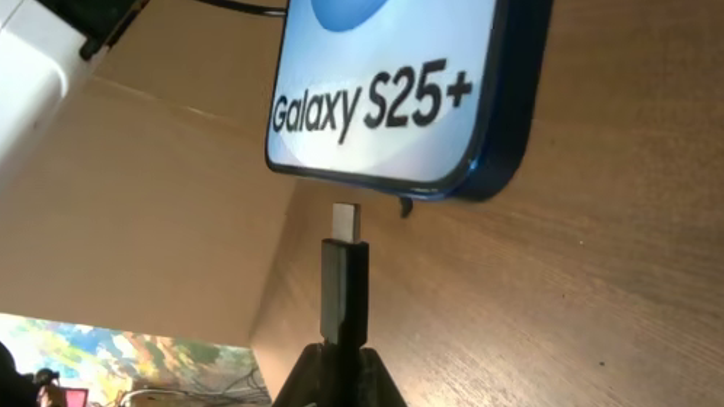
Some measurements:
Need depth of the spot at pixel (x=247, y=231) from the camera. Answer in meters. Approximately 0.870 meters
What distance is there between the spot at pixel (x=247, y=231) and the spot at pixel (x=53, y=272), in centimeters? Approximately 33.0 centimeters
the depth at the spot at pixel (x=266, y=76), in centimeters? Approximately 81.2 centimeters
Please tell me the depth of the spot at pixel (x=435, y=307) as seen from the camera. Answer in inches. Approximately 17.4 inches
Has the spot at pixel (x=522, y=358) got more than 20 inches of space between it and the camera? No
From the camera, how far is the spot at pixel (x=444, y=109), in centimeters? Approximately 6.1 centimeters
